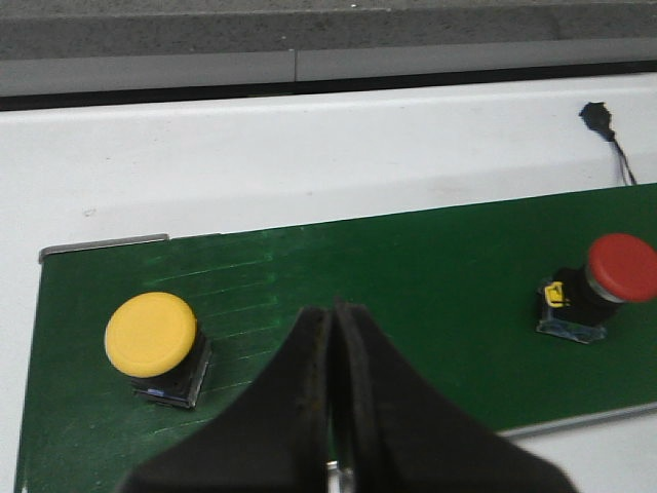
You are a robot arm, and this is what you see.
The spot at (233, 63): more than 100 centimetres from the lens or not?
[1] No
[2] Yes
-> [1]
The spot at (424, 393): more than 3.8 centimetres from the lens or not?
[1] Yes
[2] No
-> [1]
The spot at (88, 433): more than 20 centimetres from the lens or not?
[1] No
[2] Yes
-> [2]
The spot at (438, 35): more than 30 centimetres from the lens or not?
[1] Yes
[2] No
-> [1]
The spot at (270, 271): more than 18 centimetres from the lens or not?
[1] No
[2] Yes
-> [2]
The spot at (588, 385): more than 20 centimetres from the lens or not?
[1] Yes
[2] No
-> [1]
